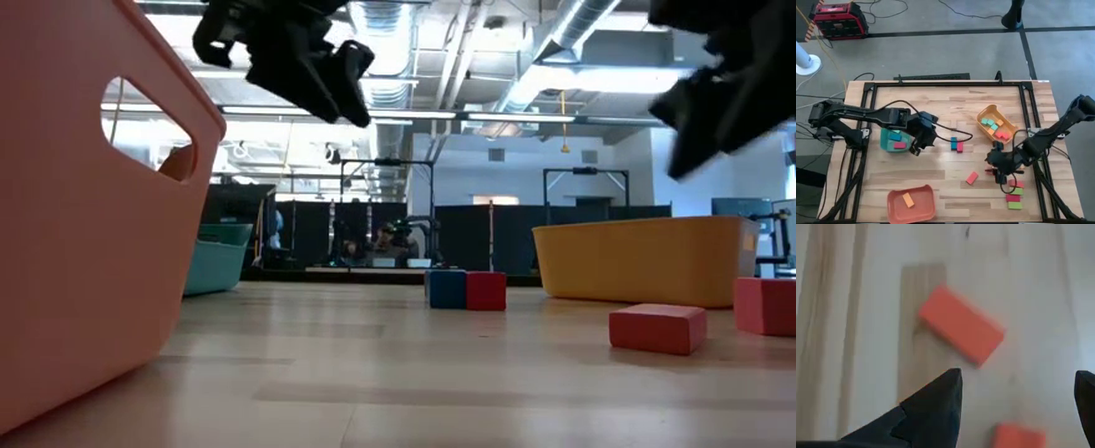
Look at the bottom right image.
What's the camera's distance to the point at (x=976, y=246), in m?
About 0.231 metres

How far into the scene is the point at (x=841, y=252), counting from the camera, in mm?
About 262 millimetres

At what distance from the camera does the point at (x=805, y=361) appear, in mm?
About 240 millimetres

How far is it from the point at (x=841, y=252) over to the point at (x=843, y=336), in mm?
About 77 millimetres

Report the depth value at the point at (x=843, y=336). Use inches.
About 9.4 inches

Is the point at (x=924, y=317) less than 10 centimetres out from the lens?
No

